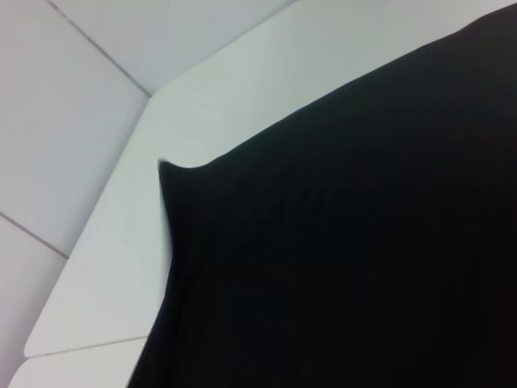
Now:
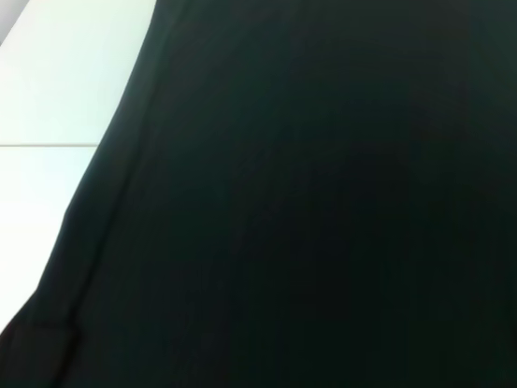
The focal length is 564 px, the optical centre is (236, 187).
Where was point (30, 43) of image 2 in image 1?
[92, 252]
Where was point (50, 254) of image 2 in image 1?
out of view
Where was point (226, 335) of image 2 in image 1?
out of view
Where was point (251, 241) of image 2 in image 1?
out of view
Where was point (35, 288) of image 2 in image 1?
out of view
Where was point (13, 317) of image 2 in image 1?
out of view
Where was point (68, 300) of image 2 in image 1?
out of view
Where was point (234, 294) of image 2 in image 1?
out of view
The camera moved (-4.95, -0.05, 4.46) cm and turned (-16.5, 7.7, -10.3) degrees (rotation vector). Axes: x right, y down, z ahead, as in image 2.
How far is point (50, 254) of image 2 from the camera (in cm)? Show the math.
Same point in image 1: out of view, so can't triangulate
Depth ≈ 52.6 cm
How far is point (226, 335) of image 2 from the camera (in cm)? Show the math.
Same point in image 1: out of view, so can't triangulate
Depth ≈ 38.4 cm
